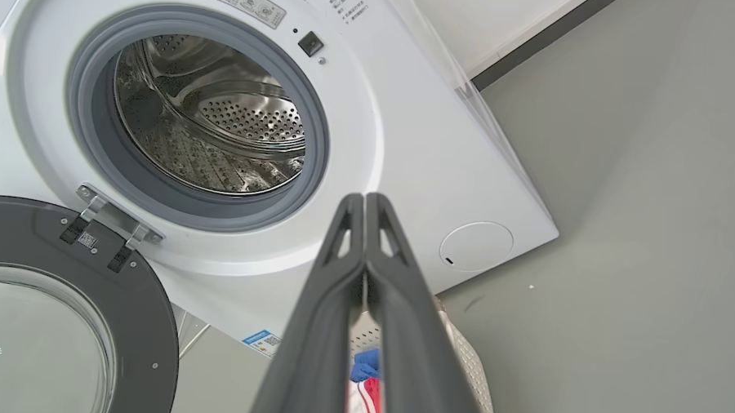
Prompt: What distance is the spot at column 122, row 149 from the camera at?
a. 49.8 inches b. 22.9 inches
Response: b

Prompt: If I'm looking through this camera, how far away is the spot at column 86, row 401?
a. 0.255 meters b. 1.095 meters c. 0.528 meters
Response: c

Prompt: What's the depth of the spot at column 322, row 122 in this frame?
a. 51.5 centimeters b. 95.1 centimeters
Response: a

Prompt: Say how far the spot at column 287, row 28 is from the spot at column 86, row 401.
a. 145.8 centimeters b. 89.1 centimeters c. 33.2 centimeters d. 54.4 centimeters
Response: d

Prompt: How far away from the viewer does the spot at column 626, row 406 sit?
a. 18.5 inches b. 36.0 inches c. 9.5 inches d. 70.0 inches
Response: a

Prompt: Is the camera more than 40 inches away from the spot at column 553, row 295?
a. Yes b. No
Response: b

